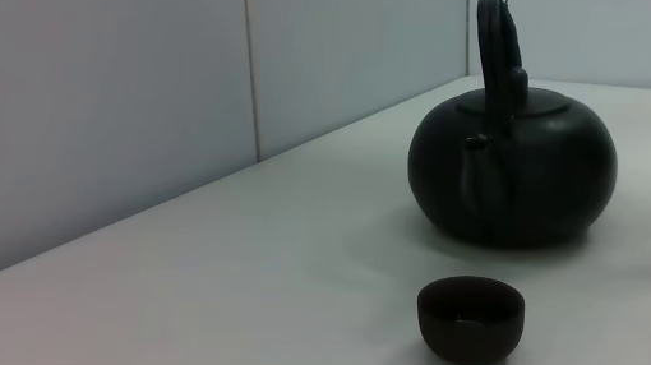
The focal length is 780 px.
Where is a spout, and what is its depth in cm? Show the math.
Position in the image: (485, 180)
Edges: (460, 180), (508, 178)
Size in the image = √((508 - 460)² + (180 - 178)²) = 48 px
True size ≈ 2.8 cm
Depth = focal length · true size / size in the image = 780 · 2.8 / 48 = 45.5 cm
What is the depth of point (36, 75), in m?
0.506
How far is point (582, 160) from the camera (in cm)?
46.5
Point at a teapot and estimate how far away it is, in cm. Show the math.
Position in the image: (513, 161)
Edges: (446, 101), (614, 182)
Size in the image = √((614 - 446)² + (182 - 101)²) = 187 px
True size ≈ 11.6 cm
Depth = focal length · true size / size in the image = 780 · 11.6 / 187 = 48.4 cm
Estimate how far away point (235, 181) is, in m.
0.643
